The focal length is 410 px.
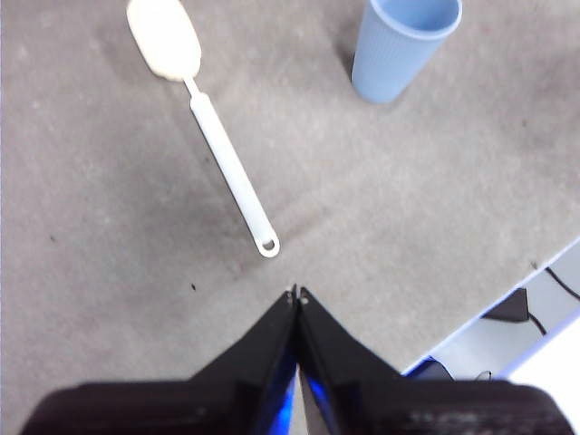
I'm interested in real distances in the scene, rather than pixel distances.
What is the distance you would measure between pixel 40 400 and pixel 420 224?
343 millimetres

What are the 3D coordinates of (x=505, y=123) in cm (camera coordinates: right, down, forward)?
(22.7, -10.3, 45.1)

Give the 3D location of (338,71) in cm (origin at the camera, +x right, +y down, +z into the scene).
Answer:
(4.5, -16.0, 44.8)

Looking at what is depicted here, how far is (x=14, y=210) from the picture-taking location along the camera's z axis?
0.349 meters

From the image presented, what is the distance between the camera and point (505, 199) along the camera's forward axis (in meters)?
0.416

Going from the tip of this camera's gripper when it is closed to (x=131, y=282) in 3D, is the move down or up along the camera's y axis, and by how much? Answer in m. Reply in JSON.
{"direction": "down", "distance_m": 0.026}

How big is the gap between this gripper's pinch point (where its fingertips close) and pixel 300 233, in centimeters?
24.1

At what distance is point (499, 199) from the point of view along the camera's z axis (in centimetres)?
41.5

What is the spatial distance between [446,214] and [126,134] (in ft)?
1.032

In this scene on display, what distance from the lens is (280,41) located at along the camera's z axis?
0.454 meters

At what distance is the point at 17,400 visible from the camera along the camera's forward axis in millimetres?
299

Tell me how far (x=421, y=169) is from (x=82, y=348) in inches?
13.39

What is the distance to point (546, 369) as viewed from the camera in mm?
359

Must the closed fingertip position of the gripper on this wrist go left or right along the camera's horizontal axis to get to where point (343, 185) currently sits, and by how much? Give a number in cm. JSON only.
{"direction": "right", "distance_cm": 4.5}

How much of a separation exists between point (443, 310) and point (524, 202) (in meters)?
0.149

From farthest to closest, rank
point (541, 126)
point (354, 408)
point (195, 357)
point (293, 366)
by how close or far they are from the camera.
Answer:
point (541, 126) > point (195, 357) > point (293, 366) > point (354, 408)

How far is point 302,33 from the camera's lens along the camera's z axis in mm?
461

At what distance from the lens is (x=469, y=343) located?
44.56 inches

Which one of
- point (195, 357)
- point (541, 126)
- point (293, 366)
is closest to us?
point (293, 366)

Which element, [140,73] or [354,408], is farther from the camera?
[140,73]

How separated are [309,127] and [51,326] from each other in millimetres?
285

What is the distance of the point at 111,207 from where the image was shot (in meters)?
0.360

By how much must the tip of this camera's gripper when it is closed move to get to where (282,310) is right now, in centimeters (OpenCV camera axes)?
(-0.4, -0.2, -2.0)

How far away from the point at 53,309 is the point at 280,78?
0.301 m

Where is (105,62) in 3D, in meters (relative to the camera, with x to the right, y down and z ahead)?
(-0.192, -0.157, 0.415)

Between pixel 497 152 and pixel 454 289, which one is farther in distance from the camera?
pixel 497 152

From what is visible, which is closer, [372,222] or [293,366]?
[293,366]
